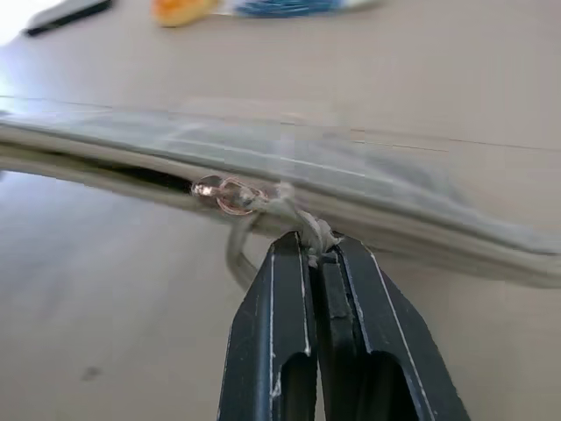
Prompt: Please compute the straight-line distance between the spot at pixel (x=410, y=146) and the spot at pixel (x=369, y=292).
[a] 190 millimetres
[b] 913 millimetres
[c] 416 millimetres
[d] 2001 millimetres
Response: a

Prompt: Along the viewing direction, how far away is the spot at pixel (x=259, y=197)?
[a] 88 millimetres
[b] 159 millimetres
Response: a

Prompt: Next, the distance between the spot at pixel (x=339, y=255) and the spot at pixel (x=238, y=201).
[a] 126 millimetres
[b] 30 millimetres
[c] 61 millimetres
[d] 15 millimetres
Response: b

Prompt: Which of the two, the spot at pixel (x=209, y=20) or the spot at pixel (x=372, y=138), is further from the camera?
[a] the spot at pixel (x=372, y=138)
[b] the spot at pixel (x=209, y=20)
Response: b

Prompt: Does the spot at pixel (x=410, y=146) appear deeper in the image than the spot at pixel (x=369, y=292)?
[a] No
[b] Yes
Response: b

